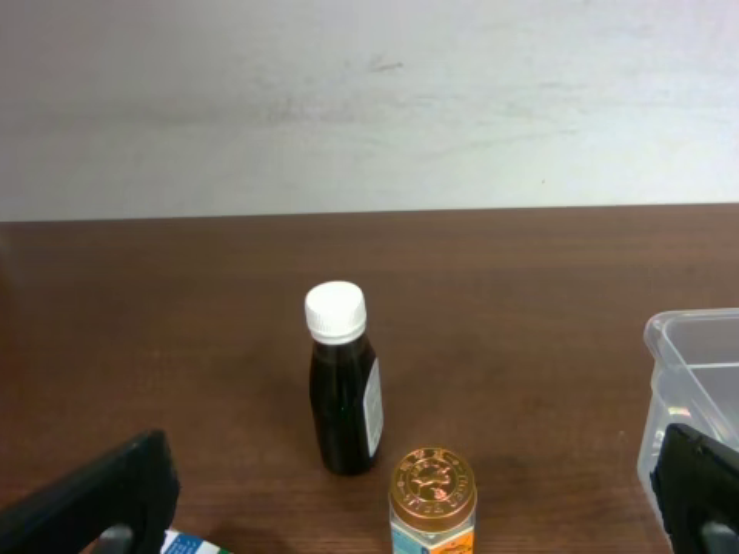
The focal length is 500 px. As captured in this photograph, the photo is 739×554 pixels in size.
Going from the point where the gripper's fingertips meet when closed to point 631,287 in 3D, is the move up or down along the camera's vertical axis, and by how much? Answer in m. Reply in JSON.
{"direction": "up", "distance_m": 0.025}

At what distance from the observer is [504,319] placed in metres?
0.415

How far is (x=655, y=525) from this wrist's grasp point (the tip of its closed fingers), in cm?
23.0

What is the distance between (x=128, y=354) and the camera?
416 mm

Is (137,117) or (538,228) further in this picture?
(137,117)

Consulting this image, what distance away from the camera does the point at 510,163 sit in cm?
57.6

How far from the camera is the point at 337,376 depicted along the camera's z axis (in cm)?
26.0

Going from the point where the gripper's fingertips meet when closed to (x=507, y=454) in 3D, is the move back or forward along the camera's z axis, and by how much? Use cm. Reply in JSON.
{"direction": "forward", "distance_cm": 20.1}

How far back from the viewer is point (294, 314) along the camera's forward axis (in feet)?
1.463

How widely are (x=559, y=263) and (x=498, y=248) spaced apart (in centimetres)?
6.7

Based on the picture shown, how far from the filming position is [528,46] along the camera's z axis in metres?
0.512

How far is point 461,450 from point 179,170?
48.1 cm

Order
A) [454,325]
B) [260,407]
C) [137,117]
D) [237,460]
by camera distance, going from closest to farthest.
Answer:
[237,460]
[260,407]
[454,325]
[137,117]

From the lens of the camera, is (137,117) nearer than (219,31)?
No

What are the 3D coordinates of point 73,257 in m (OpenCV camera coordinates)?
(-0.321, -0.021, 0.576)

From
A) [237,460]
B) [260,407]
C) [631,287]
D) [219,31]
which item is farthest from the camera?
[219,31]

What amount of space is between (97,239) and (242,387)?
0.356 m

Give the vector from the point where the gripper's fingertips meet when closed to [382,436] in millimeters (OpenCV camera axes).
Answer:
(0, 68, 224)

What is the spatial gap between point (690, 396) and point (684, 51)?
0.466m

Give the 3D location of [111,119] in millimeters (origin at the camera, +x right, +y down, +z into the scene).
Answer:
(-290, -178, 594)

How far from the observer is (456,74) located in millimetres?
533

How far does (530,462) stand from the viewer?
289 millimetres

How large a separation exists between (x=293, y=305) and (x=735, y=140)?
20.92 inches

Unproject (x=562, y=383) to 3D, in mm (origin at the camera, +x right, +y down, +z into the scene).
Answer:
(137, 76, 342)

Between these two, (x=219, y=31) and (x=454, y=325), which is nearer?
(x=454, y=325)

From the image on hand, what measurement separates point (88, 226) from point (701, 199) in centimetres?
75.5

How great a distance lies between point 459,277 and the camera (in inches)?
18.79
